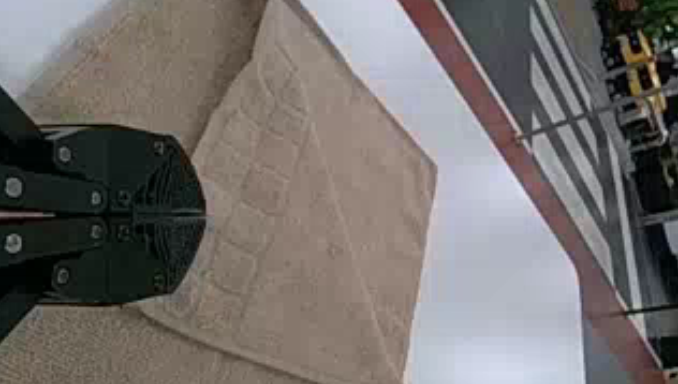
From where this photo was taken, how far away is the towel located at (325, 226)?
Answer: 0.4 m
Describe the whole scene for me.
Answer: A black gripper comes in from the left over a tan cloth that looks like a towel, partly folded on a pale, shiny surface. A reddish-brown edge runs along the right side of that surface. Beyond it are grey and white stripes and a blurry background with some yellow and green.
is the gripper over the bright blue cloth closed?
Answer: The cloth is tan, not blue; the gripper looks closed.
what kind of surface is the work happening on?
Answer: A smooth white or light grey tabletop
